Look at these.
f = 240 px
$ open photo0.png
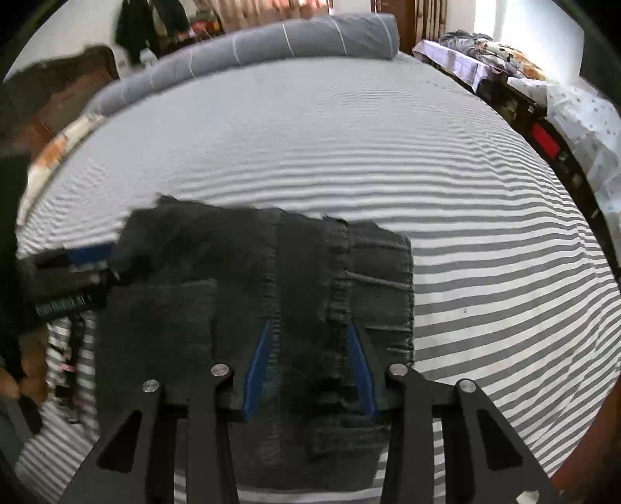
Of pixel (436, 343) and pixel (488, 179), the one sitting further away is pixel (488, 179).
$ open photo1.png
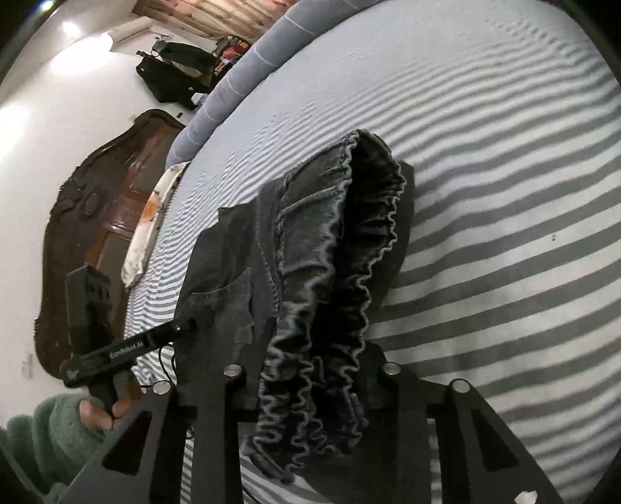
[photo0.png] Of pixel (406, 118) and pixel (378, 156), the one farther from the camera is pixel (406, 118).
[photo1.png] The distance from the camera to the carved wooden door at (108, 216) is 110 cm.
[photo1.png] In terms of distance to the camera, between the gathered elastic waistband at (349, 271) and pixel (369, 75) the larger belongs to pixel (369, 75).
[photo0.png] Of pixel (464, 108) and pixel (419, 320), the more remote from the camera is pixel (464, 108).
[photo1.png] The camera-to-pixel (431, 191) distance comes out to 12 cm.
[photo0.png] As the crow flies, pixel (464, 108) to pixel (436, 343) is 55 cm.
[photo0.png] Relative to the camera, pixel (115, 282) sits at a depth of 12 cm.
